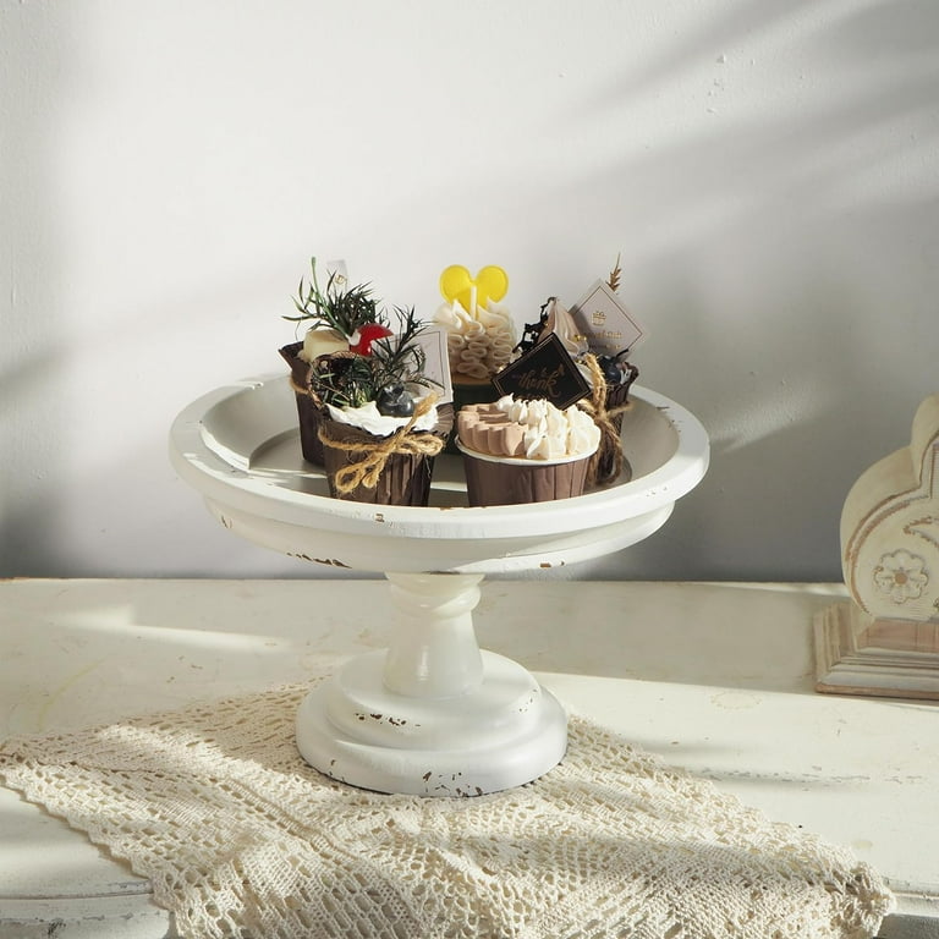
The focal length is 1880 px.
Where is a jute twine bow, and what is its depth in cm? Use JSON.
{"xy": [603, 423], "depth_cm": 103.8}
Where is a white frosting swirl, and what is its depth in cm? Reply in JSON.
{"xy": [379, 419], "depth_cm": 99.1}
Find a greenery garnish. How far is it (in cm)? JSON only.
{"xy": [373, 367], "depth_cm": 102.7}
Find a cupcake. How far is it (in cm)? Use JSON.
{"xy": [328, 339], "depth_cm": 108.6}
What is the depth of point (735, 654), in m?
1.195
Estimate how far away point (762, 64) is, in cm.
122.7
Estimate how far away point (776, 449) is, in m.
1.311
